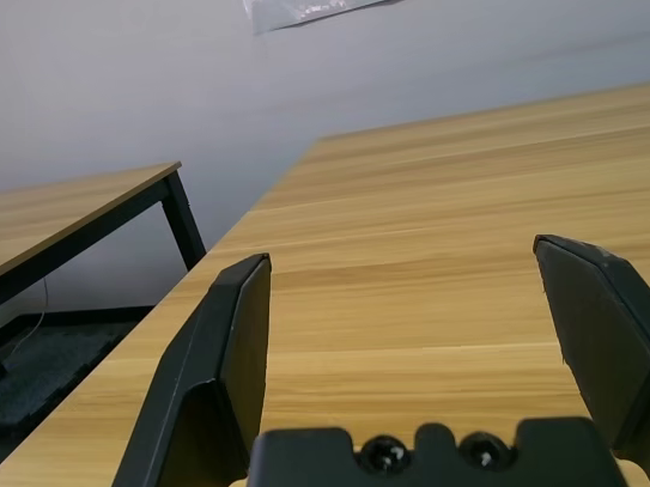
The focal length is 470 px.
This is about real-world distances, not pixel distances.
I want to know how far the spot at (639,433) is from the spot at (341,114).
Approx. 110 centimetres.
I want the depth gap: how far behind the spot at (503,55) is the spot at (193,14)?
Approx. 15 centimetres.
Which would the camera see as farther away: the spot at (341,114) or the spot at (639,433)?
The spot at (341,114).
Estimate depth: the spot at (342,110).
Approx. 111 centimetres.
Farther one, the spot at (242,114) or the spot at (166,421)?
The spot at (242,114).
